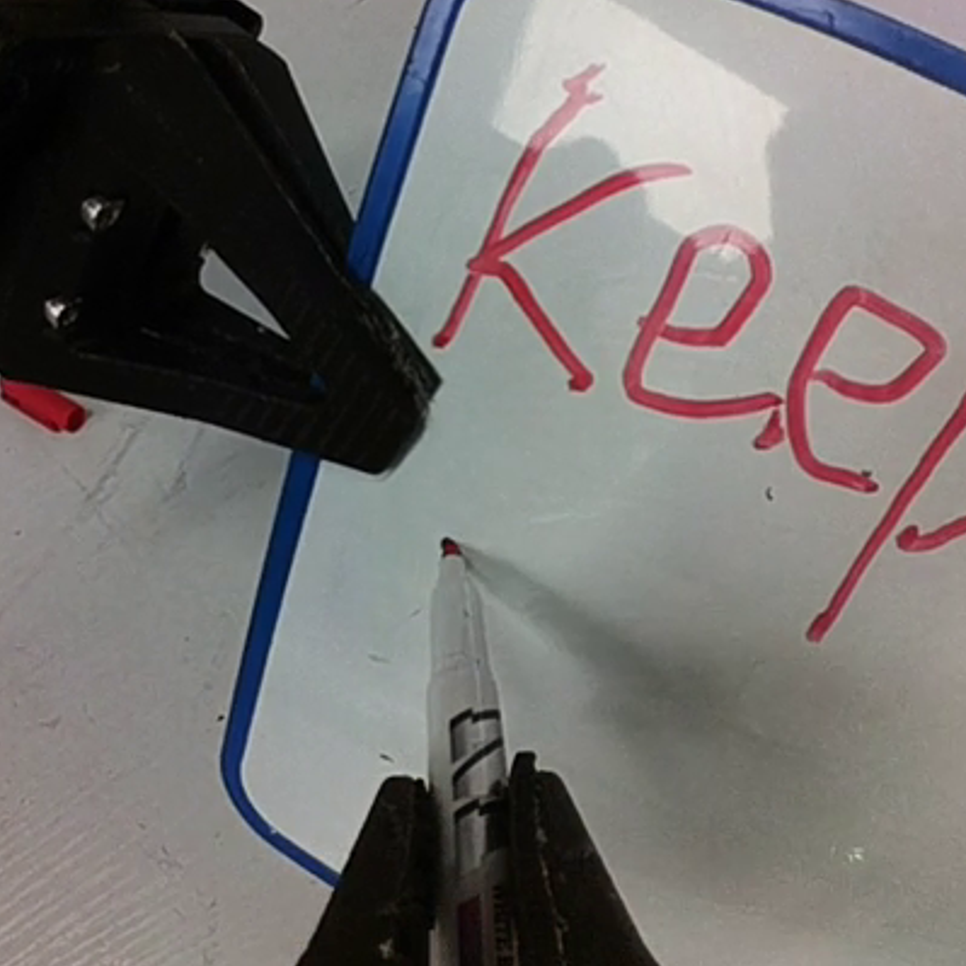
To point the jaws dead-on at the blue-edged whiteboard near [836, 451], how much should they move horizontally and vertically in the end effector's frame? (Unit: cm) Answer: Move 5.0 cm right and 3.2 cm up.
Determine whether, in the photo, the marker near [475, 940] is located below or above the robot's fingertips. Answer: In the photo, the marker near [475, 940] is below the robot's fingertips.
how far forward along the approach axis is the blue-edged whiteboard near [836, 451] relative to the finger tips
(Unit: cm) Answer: 3.3 cm ahead.
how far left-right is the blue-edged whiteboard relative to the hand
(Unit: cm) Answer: Around 5.0 cm right.
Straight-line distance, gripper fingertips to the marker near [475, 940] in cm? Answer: I'd put it at 2.5 cm.
